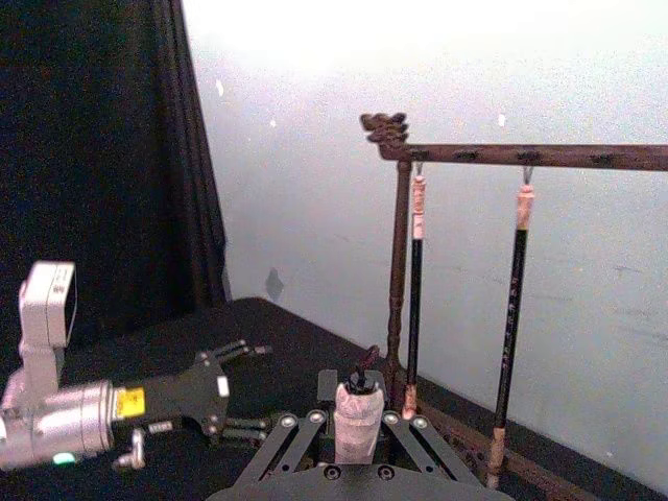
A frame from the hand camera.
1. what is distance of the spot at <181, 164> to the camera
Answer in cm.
Roughly 90.0cm from the viewpoint.
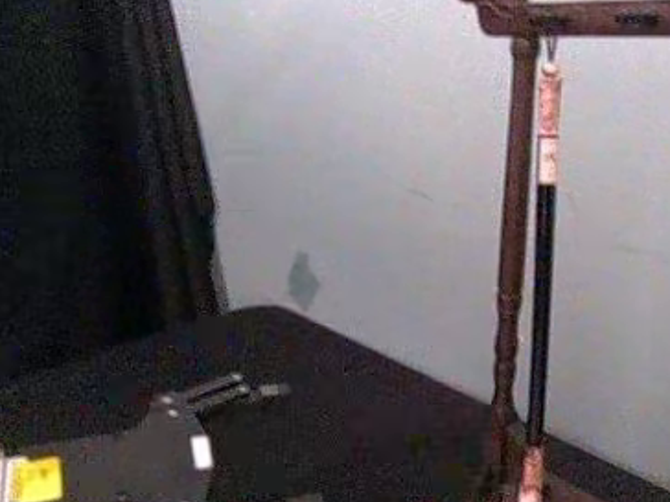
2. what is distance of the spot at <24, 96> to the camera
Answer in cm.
Roughly 87.1cm from the viewpoint.
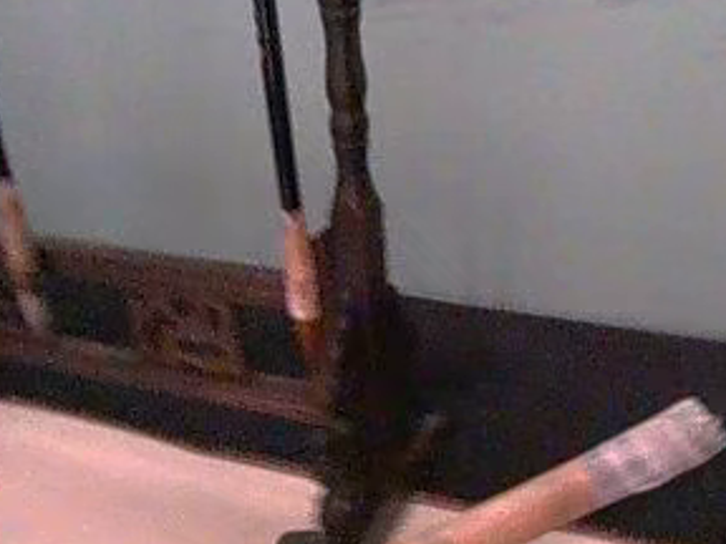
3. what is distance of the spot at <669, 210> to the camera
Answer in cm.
Roughly 45.9cm from the viewpoint.
